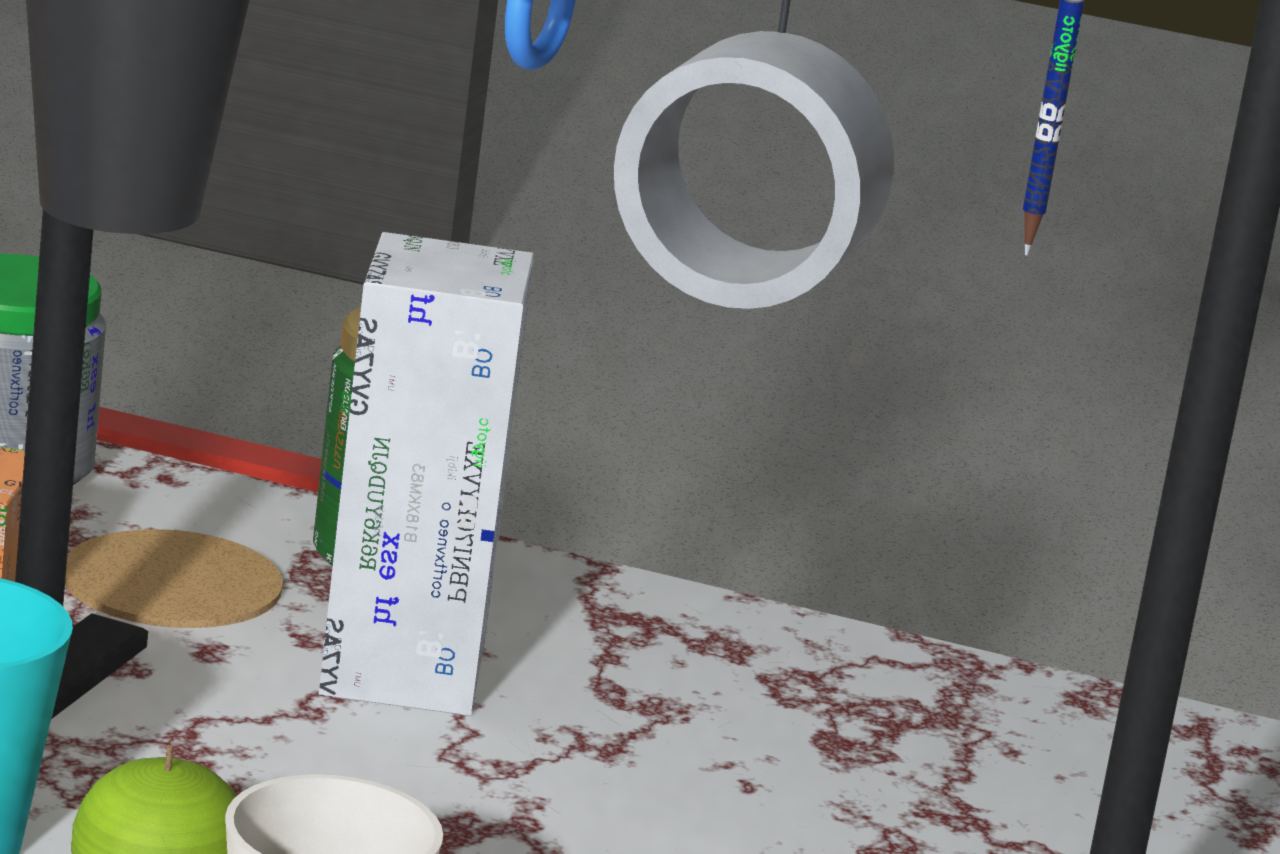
1. Compute the norm of the vector from the coaster seen at column 172, row 578 to the box seen at column 424, row 472. In feet, please.
0.6 ft
2. Tell me the distance between pixel column 475, row 431 and pixel column 555, row 137. In feet, please.
10.6 ft
3. Distance of the box seen at column 424, row 472 from the lens, in feet?
5.0 ft
4. Work out how far the coaster seen at column 172, row 578 is from the camera's viewpoint. In feet, please.
5.4 ft
5. Which one is farther, camera-wise: pixel column 1075, row 644 or pixel column 97, row 676?
Pixel column 1075, row 644
6. What depth does the camera see pixel column 475, row 431 at, in feet?
5.0 ft
7. I need the actual distance from pixel column 309, row 68 to pixel column 1075, row 644, not the on-screen one. In feet, please.
3.9 ft
